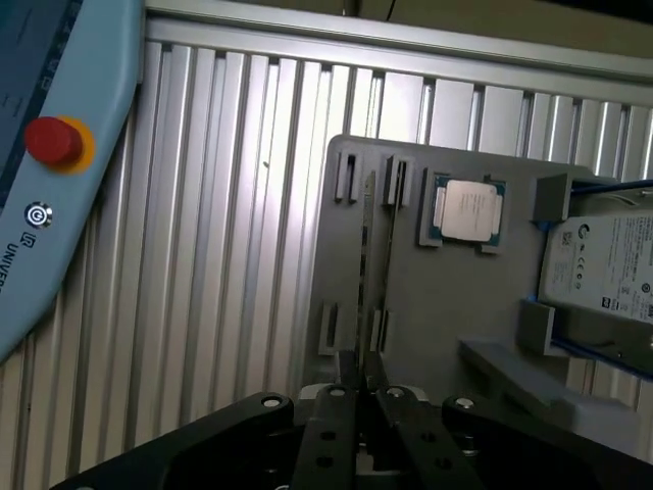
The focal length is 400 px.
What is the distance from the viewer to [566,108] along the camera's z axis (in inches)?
12.34

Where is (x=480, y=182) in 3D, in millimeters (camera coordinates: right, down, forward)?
(117, -51, 304)

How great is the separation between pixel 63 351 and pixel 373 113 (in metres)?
0.298

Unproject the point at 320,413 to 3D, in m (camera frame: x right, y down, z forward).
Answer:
(-0.001, 0.040, 0.098)

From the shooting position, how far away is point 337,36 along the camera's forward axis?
0.303 m

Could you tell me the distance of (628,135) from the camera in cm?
31.7

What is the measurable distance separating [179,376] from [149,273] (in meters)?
0.082

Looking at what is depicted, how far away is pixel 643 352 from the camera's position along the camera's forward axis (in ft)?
0.690

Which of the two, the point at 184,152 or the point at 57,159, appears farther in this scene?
the point at 184,152

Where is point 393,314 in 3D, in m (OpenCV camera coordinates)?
(0.048, 0.046, 0.285)

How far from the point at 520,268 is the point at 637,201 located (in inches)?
3.81

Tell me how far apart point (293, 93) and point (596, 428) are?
0.276 metres

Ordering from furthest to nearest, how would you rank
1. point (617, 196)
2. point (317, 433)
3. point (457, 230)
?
1. point (457, 230)
2. point (617, 196)
3. point (317, 433)

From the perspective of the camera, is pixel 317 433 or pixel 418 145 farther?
pixel 418 145

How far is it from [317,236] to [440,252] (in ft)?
0.307

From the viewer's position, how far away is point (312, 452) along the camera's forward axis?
3.15 inches

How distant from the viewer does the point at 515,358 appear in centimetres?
26.8

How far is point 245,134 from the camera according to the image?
30.4 centimetres

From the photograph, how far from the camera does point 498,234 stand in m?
0.295

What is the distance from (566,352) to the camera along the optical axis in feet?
0.897

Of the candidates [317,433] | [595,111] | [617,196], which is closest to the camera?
[317,433]

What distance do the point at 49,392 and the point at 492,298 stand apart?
34.6cm

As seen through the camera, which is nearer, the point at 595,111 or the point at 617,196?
the point at 617,196
